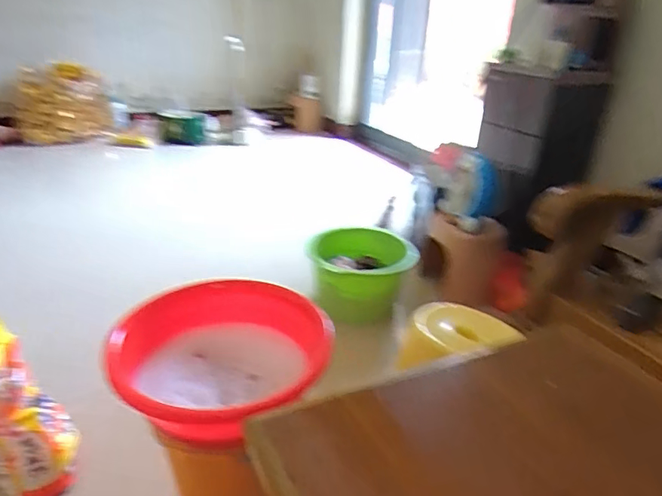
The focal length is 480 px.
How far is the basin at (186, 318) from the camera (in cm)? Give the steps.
Endpoints: (102, 359), (331, 359)
Actual size: about 40.2 cm
Size in the image = 331 - 102 = 229 px
Distance = focal length * actual size / size in the image = 480 * 40.2 / 229 = 84.3 cm
